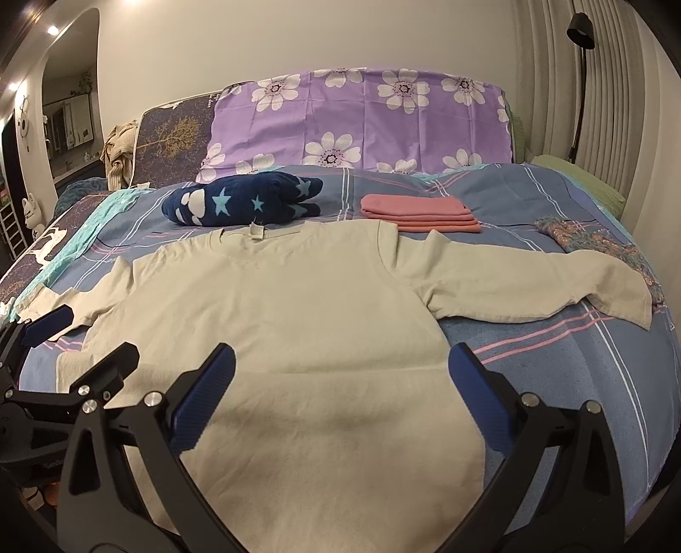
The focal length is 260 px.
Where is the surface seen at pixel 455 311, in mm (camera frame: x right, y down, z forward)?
(113, 40, 239)

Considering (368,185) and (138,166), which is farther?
(138,166)

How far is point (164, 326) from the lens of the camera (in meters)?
0.250

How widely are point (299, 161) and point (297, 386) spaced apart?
98.6 cm

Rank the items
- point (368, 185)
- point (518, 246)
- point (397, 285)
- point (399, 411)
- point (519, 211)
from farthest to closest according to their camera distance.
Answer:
point (368, 185)
point (519, 211)
point (518, 246)
point (397, 285)
point (399, 411)

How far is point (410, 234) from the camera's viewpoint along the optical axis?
1.298 feet

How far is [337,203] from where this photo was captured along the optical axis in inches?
24.99

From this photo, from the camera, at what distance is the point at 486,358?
0.209 meters

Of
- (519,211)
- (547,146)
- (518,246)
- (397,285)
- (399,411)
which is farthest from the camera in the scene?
(547,146)

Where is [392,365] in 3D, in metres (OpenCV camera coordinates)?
(0.042, 0.079, 0.206)

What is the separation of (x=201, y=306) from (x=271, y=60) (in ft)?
4.218

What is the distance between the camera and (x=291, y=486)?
12.6cm

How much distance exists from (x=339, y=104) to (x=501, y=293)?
104.7cm

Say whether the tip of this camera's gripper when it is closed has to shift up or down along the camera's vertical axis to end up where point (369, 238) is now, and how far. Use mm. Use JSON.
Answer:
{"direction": "up", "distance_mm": 81}

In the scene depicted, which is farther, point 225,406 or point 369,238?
point 369,238

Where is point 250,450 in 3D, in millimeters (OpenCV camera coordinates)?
(-64, 127, 144)

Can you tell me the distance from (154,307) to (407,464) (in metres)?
0.332

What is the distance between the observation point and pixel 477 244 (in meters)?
0.358

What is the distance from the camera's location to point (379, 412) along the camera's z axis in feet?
0.560

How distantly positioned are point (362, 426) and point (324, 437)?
2.8 centimetres

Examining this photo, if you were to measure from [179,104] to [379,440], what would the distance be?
5.122ft

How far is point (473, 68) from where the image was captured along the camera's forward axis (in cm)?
95.6

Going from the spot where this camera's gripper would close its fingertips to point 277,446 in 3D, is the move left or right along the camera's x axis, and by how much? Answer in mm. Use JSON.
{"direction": "left", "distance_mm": 46}

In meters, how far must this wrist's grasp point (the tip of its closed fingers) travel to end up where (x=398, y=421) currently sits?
0.090

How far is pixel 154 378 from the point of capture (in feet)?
0.612

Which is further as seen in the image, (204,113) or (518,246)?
(204,113)

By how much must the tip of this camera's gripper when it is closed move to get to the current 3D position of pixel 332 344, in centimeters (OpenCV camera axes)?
(-0.9, 3.0, 9.9)
